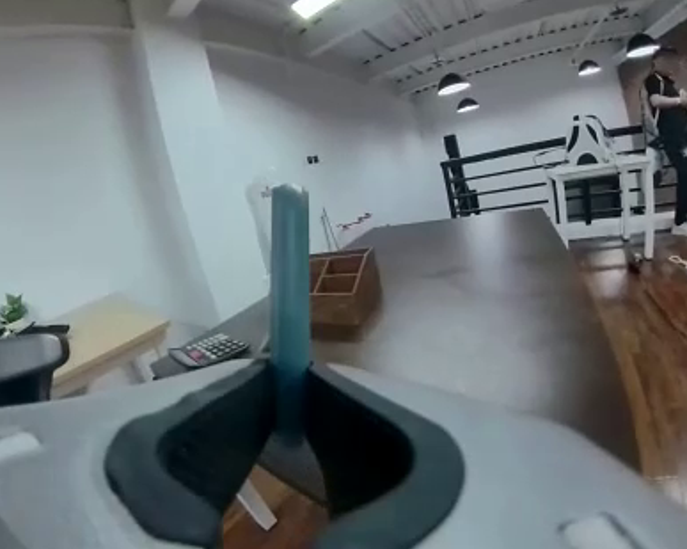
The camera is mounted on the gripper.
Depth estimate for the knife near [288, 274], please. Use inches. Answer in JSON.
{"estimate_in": 3.9}

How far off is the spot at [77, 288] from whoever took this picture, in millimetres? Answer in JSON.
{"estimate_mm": 1162}

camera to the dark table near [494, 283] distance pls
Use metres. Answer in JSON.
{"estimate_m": 0.591}

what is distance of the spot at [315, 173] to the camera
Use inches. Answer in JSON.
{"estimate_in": 117.4}

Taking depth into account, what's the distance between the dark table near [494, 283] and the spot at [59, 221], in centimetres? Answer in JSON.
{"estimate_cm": 207.9}

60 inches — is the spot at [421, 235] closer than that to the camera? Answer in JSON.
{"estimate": true}

